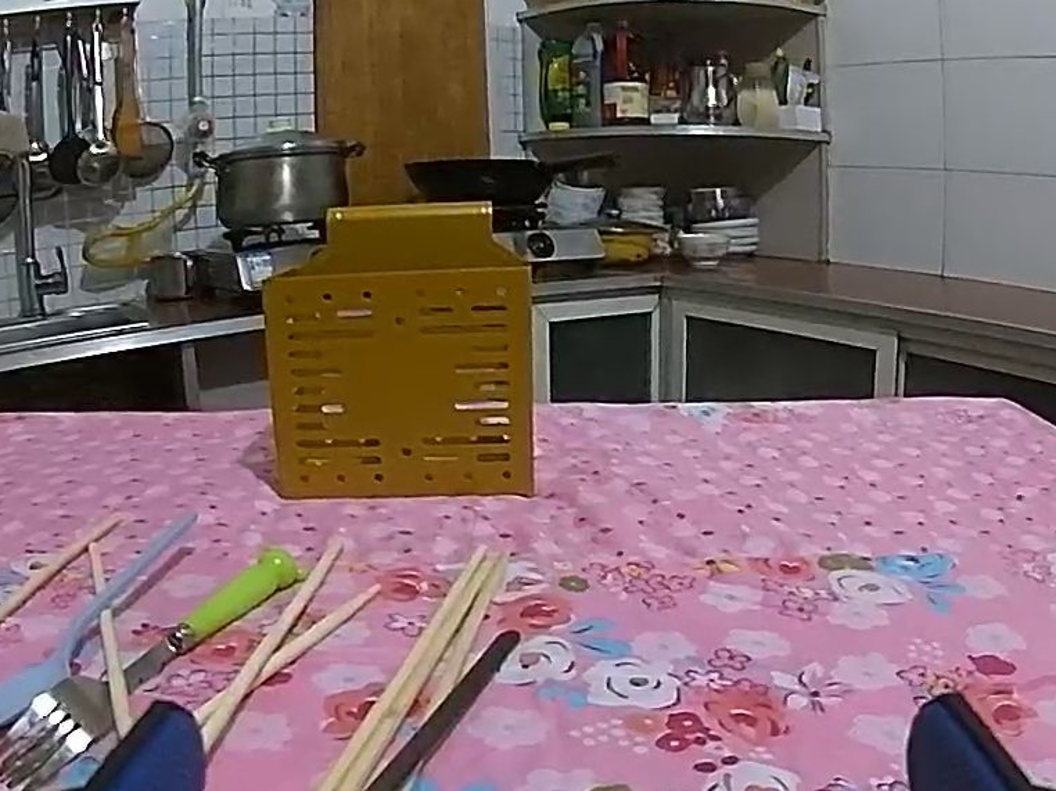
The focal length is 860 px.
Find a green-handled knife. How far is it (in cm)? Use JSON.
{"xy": [229, 599], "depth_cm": 34.0}
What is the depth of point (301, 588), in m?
0.377
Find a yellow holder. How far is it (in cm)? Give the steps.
Pixel: (401, 395)
Endpoints: (266, 351), (533, 348)
Size in the image = √((533 - 266)² + (351 - 348)²) = 267 px
Physical size ≈ 15.2 cm
Depth = focal length · physical size / size in the image = 860 · 15.2 / 267 = 49.0 cm
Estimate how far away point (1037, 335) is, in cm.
100.5
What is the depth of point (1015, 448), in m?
0.558
